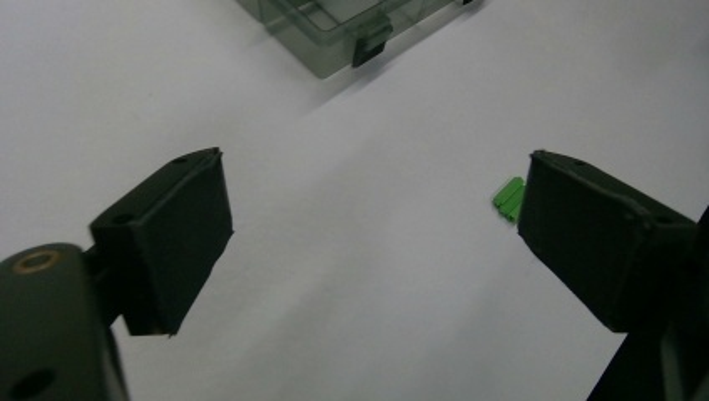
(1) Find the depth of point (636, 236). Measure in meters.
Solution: 0.068 meters
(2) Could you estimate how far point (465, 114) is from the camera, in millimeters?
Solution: 246 millimeters
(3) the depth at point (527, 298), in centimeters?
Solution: 19.8 centimeters
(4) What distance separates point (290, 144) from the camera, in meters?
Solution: 0.217 meters
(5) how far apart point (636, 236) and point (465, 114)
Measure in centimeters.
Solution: 19.1 centimeters
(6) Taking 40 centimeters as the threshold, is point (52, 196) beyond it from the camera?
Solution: no
